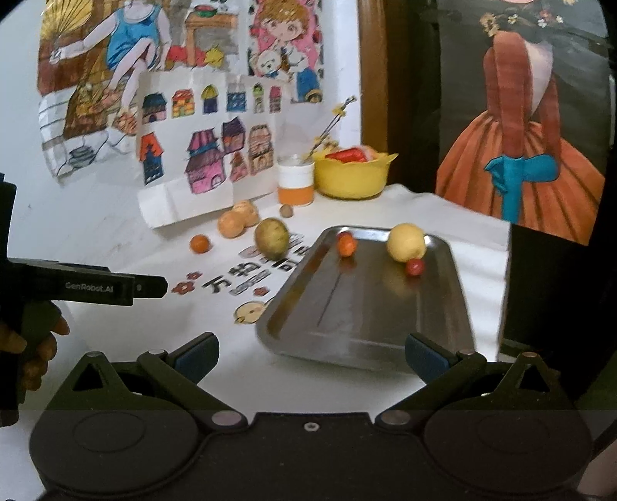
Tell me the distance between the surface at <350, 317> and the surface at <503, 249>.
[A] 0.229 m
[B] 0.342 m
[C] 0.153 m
B
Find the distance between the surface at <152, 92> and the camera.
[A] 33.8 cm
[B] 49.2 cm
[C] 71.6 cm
A
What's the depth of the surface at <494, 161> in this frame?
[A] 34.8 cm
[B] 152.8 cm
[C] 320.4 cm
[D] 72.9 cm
D
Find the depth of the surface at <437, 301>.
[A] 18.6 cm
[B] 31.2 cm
B
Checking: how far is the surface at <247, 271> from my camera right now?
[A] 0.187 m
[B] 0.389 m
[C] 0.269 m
B
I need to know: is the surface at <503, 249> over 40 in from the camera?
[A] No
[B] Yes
A
